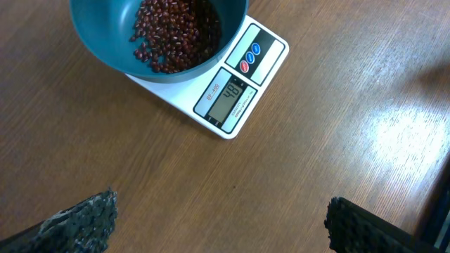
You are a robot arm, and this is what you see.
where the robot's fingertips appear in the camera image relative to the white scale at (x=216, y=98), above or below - below
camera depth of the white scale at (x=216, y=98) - 284 mm
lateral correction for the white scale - left
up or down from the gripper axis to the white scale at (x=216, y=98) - down
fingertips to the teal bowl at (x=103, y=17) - 135 mm to the left / 70 mm up / 207 mm forward
